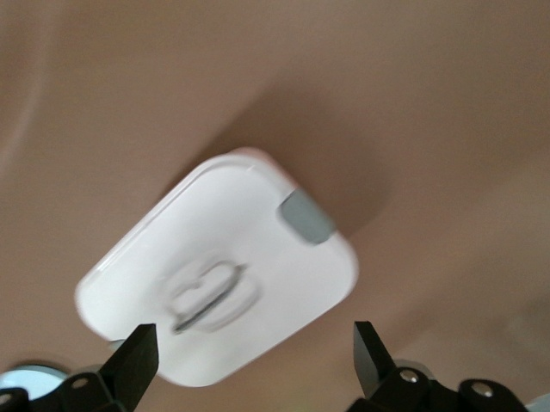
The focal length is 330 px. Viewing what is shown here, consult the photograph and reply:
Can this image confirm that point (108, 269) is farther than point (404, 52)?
No

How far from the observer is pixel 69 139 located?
49.1cm

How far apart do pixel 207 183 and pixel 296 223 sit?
0.103m

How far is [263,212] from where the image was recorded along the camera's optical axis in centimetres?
36.1

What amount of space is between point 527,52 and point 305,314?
442mm

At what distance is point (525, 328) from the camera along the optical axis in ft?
2.046

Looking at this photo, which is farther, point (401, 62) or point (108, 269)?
point (401, 62)

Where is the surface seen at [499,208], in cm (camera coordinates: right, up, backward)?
(35.5, -0.4, -51.9)

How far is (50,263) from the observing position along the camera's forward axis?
0.590 m

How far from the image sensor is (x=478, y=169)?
0.492m

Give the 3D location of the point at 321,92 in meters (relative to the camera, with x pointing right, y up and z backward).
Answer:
(0.063, 0.155, -0.454)

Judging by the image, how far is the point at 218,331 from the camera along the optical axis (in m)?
0.438

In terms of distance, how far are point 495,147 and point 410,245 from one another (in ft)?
0.632

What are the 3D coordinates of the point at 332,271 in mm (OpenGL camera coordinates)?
(68, -77, -393)

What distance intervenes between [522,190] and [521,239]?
91mm

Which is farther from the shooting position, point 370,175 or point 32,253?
point 32,253

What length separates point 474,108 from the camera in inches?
17.94

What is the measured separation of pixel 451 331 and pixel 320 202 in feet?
1.248

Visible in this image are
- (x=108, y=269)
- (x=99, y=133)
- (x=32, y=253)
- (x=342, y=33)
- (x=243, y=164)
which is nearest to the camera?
(x=243, y=164)

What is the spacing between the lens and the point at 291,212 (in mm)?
358

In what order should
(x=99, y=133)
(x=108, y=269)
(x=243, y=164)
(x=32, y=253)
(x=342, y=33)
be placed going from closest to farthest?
(x=243, y=164), (x=108, y=269), (x=342, y=33), (x=99, y=133), (x=32, y=253)

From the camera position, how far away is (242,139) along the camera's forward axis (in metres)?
0.485

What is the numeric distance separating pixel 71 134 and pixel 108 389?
48.2 cm
